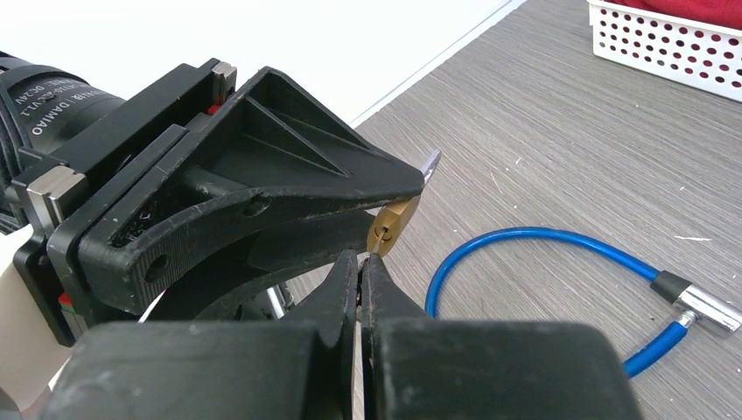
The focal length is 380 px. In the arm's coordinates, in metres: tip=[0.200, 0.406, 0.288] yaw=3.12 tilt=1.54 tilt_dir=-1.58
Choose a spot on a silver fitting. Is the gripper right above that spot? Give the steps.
Silver fitting: pixel (719, 317)
Where the gripper would land: (358, 260)
Error right in the image: about 0.196 m
Error up in the image: about 0.036 m, ignoring height (the point only appears below the landing spot because of the viewpoint)
Image right, in the arm's axes = (cos(yaw), sin(yaw)) = (cos(3.12), sin(3.12)) = (-1.000, 0.022)
Image up, in the arm's axes = (-sin(yaw), cos(yaw)) = (-0.022, -1.000)
Move = error right * image right + error up * image up = 0.196 * (-1.000, 0.022) + 0.036 * (-0.022, -1.000) = (-0.197, -0.032) m
Target = tip + move = (0.200, 0.406) + (-0.197, -0.032) = (0.003, 0.374) m
Length of the move = sqrt((-0.197)^2 + (-0.032)^2) = 0.200 m
Lined up (within 0.02 m)? 0.200 >= 0.02, so no
